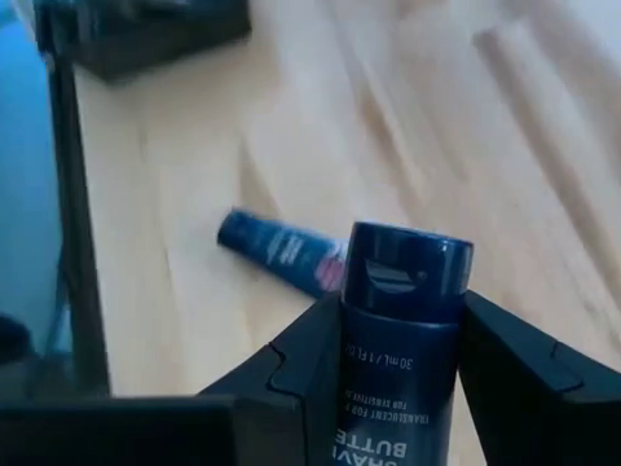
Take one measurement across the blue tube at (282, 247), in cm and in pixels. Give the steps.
True size: about 3.2 cm
Edges: (274, 274), (289, 225)
Size in pixels = sqrt((289 - 274)^2 + (274 - 225)^2) = 51 px
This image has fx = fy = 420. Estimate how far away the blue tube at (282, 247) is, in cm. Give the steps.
Depth = focal length * true size / size in pixels = 420 * 3.2 / 51 = 26.4 cm
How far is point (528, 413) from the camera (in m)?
0.066
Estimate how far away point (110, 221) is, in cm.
29.8
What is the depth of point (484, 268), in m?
0.268
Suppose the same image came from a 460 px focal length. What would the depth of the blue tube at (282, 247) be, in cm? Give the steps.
Depth = focal length * true size / size in pixels = 460 * 3.2 / 51 = 28.9 cm
